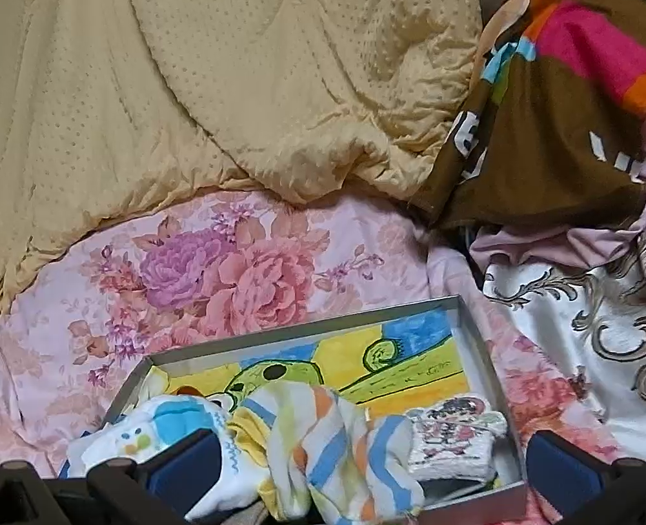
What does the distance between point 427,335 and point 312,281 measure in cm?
19.4

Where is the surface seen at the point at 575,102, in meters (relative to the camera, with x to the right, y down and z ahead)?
(0.249, -0.169, 0.419)

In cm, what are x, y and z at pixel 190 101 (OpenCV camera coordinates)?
(-23.5, -28.6, 79.1)

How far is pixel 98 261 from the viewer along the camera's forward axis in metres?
0.652

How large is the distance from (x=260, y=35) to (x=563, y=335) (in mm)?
778

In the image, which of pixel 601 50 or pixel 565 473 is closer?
pixel 565 473

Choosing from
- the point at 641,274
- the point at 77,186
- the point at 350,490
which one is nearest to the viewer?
the point at 350,490

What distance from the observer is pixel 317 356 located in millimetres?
476

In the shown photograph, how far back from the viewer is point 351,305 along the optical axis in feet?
1.813

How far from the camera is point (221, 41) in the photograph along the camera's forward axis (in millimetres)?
848

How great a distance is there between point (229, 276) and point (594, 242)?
1.430 ft

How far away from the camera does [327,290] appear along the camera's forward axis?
23.31 inches

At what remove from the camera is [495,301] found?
1.534 ft

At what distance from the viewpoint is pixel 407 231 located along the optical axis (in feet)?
2.148

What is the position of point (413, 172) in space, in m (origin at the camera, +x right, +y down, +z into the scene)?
(0.121, -0.123, 0.637)

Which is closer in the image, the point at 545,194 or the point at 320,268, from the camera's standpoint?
the point at 545,194

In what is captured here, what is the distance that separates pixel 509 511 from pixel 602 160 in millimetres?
325

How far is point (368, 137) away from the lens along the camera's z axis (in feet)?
2.081

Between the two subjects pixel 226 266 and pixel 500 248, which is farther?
pixel 226 266

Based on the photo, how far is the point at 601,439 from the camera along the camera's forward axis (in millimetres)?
269

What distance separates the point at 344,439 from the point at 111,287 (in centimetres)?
47.6

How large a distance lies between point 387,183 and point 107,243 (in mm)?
420

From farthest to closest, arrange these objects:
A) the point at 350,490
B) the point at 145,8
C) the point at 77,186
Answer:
1. the point at 145,8
2. the point at 77,186
3. the point at 350,490
